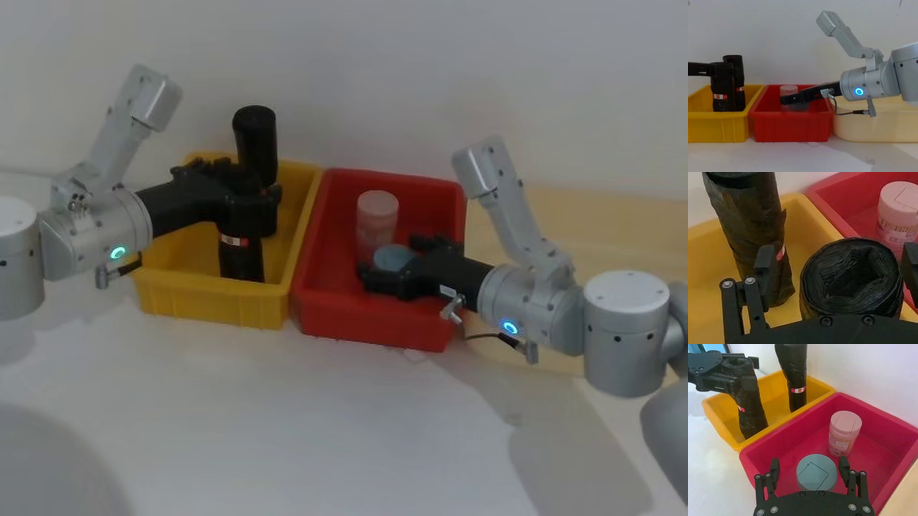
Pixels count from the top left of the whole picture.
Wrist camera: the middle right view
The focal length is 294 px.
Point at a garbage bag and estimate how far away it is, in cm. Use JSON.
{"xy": [850, 280], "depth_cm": 13.2}
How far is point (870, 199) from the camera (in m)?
0.40
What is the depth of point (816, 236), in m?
0.31
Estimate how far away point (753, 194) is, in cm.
19.2
